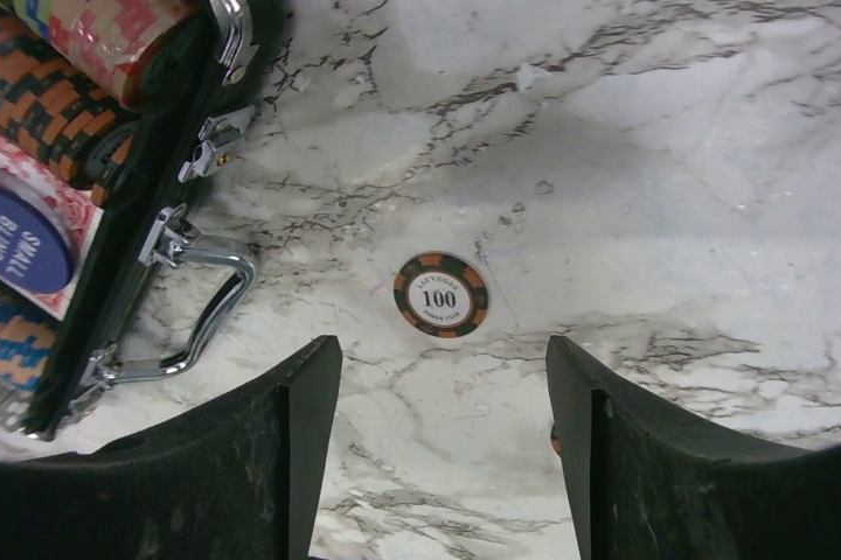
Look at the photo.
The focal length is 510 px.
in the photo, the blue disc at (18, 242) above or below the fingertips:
above
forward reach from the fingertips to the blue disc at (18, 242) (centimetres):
6.2
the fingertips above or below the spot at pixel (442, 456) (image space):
above
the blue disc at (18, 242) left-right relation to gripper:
left
